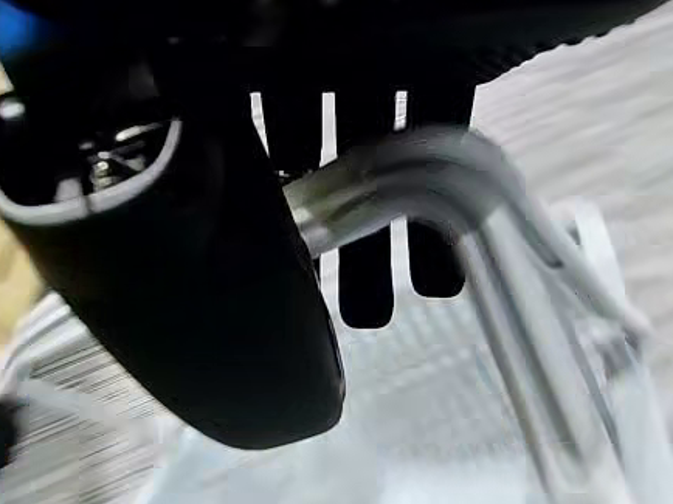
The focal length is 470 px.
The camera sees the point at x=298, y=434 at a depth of 8.0 cm.
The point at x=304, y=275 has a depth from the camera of 6.7 cm.
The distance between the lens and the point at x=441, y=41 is 5.5 cm.
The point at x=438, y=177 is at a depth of 9.1 cm.
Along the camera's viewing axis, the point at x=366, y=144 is 8.9 cm out.
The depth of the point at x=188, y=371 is 6.6 cm.
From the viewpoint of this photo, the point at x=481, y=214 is 9.8 cm away.
